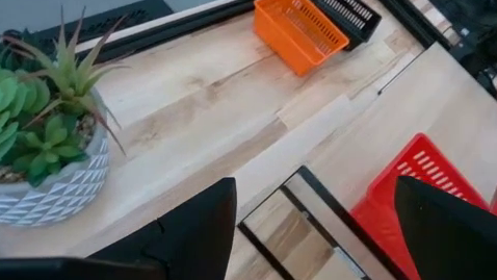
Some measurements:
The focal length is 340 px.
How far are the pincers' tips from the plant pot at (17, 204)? about 11.3 in
